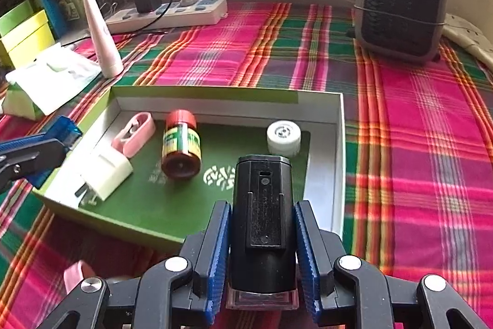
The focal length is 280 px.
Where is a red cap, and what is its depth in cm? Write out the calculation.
Pixel: (180, 116)
Edge pixels: (166, 117), (195, 119)
Span in the image = √((195 − 166)² + (119 − 117)²) = 29 px
Physical span ≈ 2.5 cm
Depth = focal length × physical span ÷ span in the image = 280 × 2.5 ÷ 29 = 24.1 cm
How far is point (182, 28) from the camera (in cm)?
45.5
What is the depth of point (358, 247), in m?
0.173
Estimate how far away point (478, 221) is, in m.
0.168
